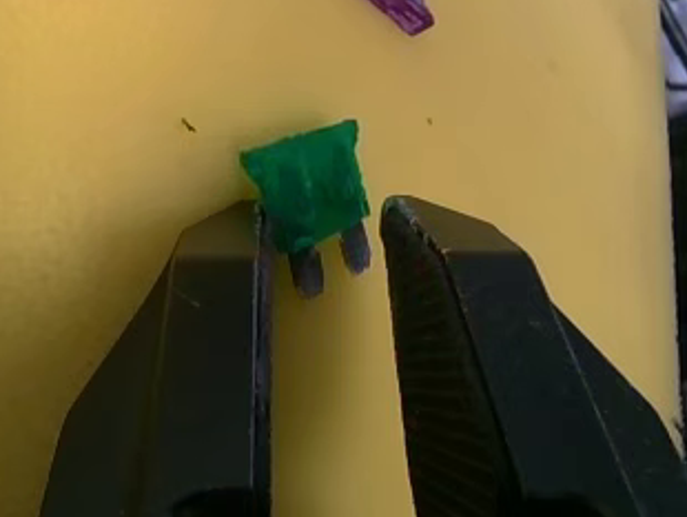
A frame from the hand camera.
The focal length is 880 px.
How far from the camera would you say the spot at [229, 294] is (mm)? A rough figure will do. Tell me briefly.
Around 76 millimeters.
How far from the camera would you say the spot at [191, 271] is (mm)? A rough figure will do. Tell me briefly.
Around 79 millimeters.
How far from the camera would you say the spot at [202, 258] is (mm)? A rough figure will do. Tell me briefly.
Around 81 millimeters.
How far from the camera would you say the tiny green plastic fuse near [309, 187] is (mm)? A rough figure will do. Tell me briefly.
Around 101 millimeters.
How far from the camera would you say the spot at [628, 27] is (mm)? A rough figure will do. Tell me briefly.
Around 223 millimeters.
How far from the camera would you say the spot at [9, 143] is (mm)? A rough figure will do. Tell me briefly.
Around 77 millimeters.
